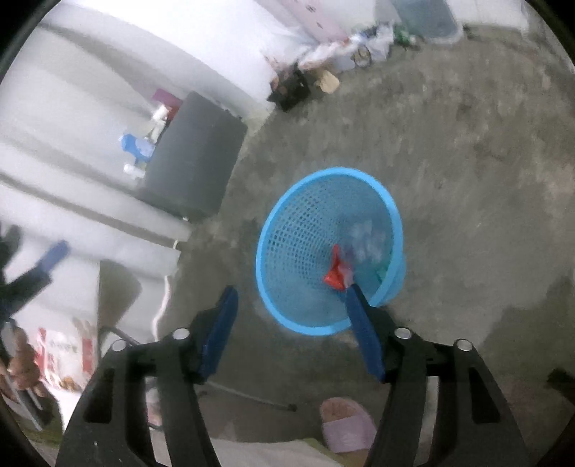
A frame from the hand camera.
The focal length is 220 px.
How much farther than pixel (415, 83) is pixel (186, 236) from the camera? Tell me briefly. Close to 69.3 centimetres.
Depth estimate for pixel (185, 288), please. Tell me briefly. Around 107.5 centimetres.
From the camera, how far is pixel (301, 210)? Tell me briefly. Looks like 44.0 centimetres.
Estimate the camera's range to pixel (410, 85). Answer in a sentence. The depth is 52.7 centimetres.
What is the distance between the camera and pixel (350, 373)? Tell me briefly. Roughly 43.2 centimetres from the viewpoint.
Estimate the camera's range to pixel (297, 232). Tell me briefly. Approximately 45.1 centimetres.
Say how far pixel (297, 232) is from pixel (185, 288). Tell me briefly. Just about 90.3 centimetres.
